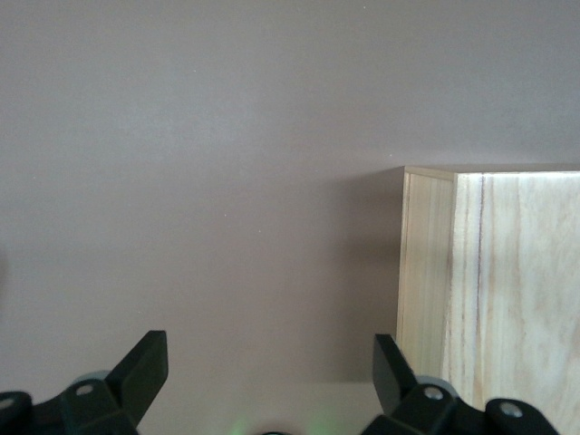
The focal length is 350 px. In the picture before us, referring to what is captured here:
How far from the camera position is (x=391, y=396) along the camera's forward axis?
129 millimetres

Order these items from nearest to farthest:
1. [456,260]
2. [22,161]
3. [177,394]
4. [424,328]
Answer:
[456,260], [424,328], [22,161], [177,394]

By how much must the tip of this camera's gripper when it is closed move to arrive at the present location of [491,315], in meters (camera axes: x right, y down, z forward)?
(0.247, 0.050, 0.251)

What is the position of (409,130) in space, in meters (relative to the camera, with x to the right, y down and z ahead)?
(0.193, -0.151, 0.580)

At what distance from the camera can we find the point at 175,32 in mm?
560

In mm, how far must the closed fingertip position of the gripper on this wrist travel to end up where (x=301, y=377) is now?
561

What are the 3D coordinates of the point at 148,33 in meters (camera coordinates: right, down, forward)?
(-0.233, -0.304, 0.562)

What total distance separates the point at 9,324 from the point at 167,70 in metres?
0.565

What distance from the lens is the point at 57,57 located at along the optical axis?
1.876 ft

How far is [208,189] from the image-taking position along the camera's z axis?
1.995 feet

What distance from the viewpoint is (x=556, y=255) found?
39.9 centimetres

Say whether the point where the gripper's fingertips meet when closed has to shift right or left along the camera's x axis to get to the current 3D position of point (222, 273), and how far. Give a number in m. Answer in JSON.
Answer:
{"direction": "left", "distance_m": 0.117}

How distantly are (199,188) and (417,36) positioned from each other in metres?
0.433

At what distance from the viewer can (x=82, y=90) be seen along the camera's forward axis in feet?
1.906

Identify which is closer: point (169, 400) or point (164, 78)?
point (164, 78)

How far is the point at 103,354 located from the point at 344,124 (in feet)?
2.040

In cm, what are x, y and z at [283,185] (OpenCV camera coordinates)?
(-1.7, -6.2, 60.3)

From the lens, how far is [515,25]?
1.796 feet

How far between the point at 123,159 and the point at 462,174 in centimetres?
52.8

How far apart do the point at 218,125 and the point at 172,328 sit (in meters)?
0.383

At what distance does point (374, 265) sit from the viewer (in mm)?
626

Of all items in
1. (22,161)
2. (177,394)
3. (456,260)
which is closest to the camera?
(456,260)

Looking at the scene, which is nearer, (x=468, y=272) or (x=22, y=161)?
(x=468, y=272)

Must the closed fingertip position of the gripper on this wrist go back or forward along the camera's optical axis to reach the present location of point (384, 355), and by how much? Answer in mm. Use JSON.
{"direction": "back", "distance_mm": 32}

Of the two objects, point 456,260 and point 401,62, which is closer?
point 456,260

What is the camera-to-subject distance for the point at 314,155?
592 mm

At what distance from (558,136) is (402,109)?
264 mm
